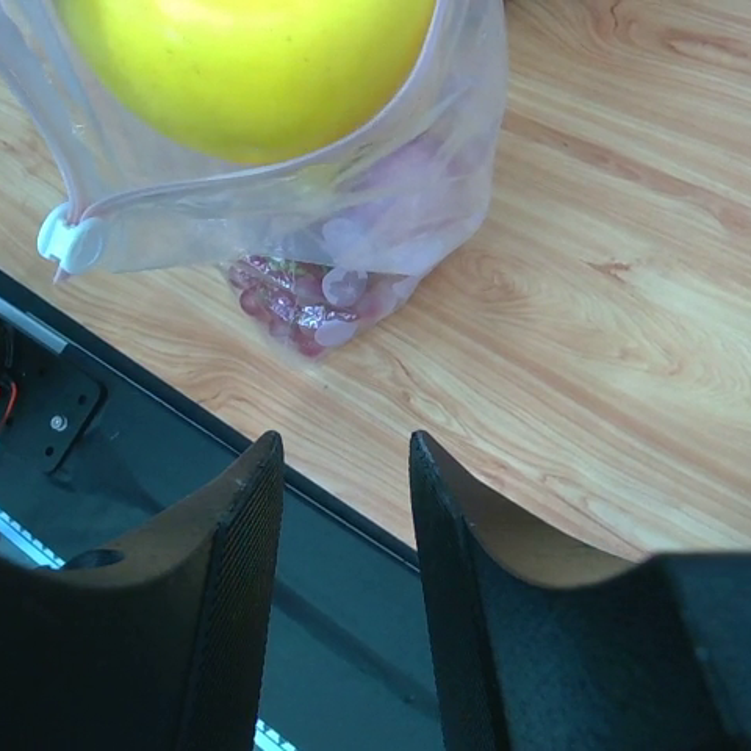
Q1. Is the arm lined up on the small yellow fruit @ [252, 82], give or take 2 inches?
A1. No

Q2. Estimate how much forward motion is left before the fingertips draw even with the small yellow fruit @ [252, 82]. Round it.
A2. 1 inch

